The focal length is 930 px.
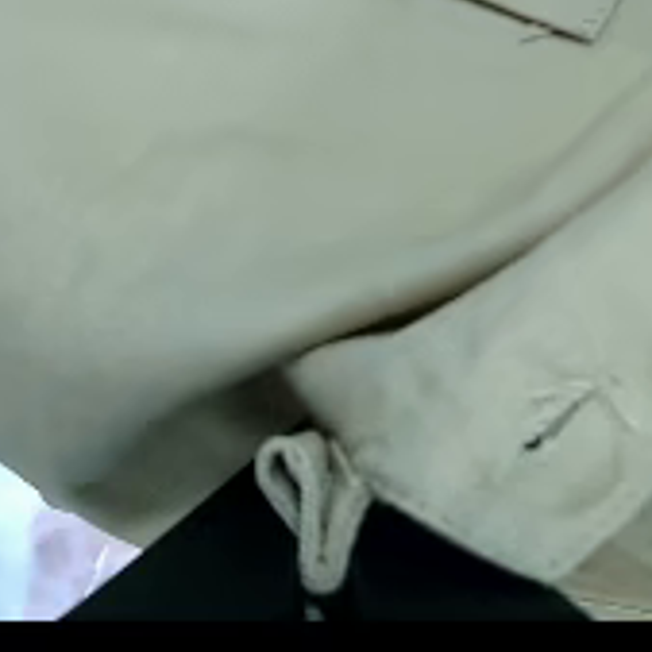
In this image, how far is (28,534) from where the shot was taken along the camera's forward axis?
32.5 cm

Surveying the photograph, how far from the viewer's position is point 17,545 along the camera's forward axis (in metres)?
0.324

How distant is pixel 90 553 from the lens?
1.054ft

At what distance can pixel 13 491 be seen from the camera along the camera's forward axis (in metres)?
0.325
